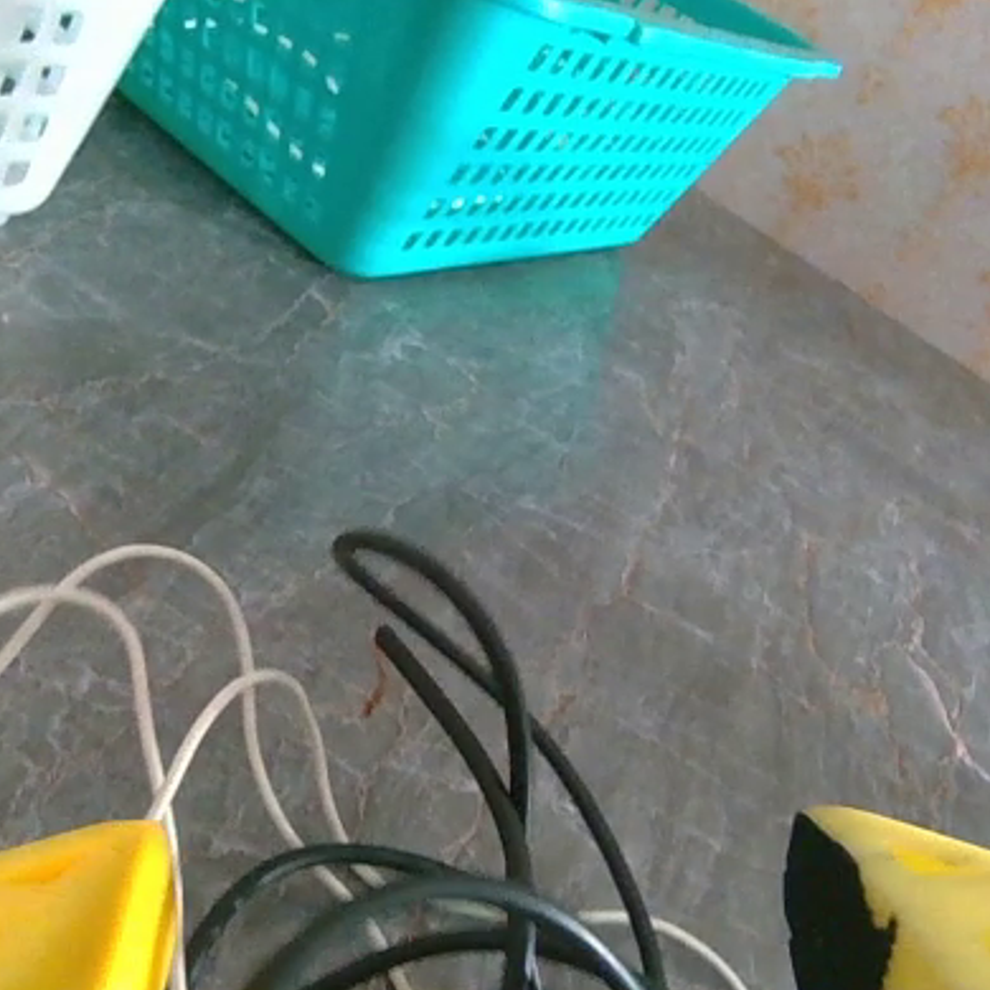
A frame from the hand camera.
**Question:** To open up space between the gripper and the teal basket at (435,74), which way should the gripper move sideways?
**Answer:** Right.

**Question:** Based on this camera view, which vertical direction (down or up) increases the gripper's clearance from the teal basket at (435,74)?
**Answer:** Down.

